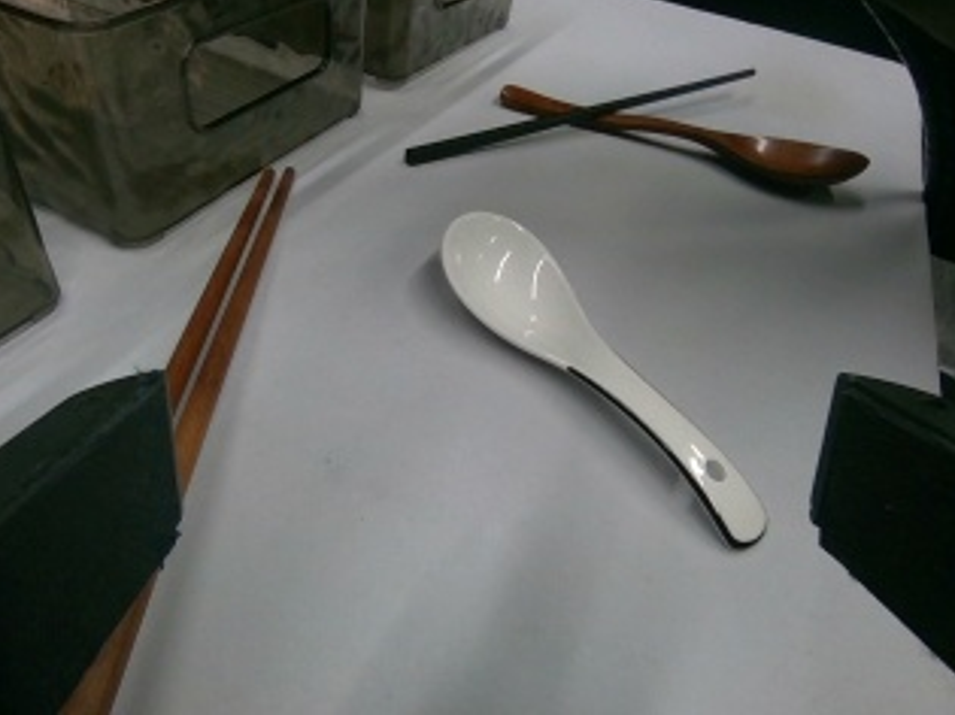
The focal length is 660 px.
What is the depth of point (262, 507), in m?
0.169
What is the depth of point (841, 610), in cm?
16.8
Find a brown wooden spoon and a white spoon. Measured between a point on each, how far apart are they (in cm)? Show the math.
Brown wooden spoon: at (786, 162), depth ≈ 31.6 cm
White spoon: at (504, 277), depth ≈ 22.3 cm
Gap across the image ≈ 16.0 cm
Depth gap = 31.6 - 22.3 = 9.3 cm
Distance = √(gap across the image² + depth gap²) = √(16.0² + 9.3²) = 18.5 cm
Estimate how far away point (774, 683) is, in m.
0.153
